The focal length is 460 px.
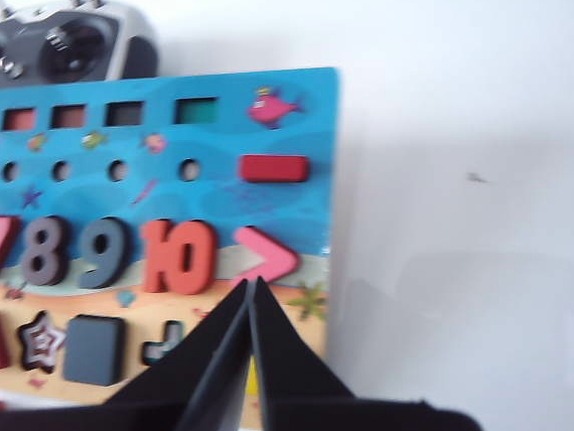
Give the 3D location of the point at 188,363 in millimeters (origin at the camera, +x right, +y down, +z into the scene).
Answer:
(-16, 24, 76)

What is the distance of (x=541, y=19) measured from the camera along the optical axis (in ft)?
0.935

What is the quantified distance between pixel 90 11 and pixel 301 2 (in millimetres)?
153

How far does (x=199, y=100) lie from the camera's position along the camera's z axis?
247 mm

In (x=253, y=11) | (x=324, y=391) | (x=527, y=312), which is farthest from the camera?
(x=253, y=11)

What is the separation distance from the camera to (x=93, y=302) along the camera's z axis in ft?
0.820

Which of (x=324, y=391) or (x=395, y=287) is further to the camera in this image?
(x=395, y=287)

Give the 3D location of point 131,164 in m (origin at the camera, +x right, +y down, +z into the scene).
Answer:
(-0.086, -0.028, 0.253)

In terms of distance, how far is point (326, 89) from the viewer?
8.97 inches

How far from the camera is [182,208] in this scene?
24.1 cm

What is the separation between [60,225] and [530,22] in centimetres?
30.5

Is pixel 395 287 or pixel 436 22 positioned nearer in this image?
pixel 395 287

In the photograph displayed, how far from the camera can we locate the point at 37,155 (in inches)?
10.69

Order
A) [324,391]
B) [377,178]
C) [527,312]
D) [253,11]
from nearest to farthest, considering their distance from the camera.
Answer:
[324,391]
[527,312]
[377,178]
[253,11]

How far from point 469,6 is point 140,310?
11.03 inches

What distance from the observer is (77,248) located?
255mm

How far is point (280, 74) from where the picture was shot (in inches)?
9.26

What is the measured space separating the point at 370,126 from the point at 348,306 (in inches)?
4.49

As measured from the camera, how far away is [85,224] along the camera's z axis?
0.840 feet

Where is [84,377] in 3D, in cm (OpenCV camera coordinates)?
(-10.6, 8.5, 24.0)

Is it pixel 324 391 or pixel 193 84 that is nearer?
pixel 324 391

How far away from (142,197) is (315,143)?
9.9cm

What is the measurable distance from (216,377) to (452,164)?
220 mm
